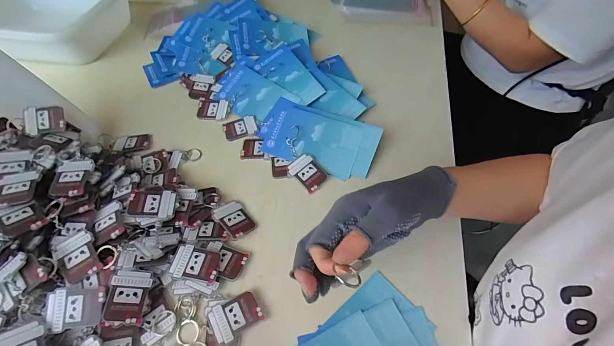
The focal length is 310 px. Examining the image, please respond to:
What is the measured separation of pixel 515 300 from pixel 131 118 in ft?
1.957

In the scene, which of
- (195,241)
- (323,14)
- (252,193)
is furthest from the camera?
(323,14)

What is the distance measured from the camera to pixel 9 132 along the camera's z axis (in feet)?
1.455

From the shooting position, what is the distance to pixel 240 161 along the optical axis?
46.3cm

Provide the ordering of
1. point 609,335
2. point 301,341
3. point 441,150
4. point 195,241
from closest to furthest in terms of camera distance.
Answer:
point 609,335, point 301,341, point 195,241, point 441,150

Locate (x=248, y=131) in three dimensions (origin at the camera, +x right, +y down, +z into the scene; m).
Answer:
(-0.093, -0.066, 0.491)

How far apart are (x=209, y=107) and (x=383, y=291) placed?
0.394 meters

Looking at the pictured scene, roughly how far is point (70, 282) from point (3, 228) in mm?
92

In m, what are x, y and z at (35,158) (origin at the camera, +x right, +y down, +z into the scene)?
(-0.356, -0.019, 0.407)

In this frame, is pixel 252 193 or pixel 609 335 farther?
pixel 252 193

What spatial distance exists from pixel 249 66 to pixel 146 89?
8.01 inches

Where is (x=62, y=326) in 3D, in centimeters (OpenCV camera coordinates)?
(-24.7, 15.4, 31.2)

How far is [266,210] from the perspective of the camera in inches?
16.04

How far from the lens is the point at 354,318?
0.324 metres

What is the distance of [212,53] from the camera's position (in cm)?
59.0

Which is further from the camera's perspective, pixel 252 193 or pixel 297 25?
pixel 297 25

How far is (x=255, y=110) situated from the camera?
51.1cm

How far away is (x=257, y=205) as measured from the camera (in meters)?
0.413

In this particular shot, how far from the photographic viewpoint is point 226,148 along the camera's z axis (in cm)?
48.0

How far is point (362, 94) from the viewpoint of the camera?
51.4cm

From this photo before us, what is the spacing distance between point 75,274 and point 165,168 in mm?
173

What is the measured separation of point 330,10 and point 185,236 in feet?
2.021

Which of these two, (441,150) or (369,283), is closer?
(369,283)
